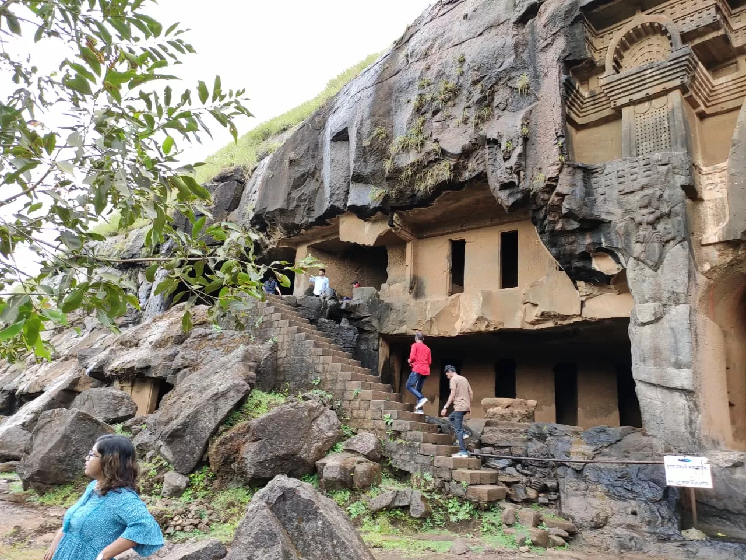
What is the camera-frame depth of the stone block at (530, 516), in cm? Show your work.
Edge pixels: (517, 517), (541, 517)
Physical size parallel to the image plane ~ 30.7 cm
Size in the image = 541 - 517 = 24 px
Focal length ~ 530 px
Distance from the camera = focal length * physical size / size in the image = 530 * 30.7 / 24 = 678.0 cm
